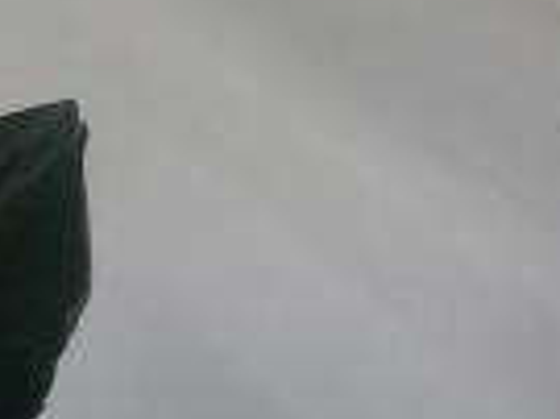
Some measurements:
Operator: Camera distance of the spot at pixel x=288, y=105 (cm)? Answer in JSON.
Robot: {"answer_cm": 25.6}
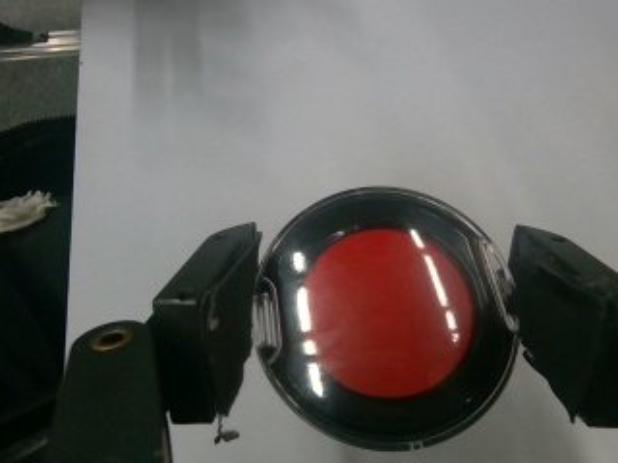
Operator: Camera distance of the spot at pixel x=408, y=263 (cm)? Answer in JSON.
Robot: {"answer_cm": 8.2}
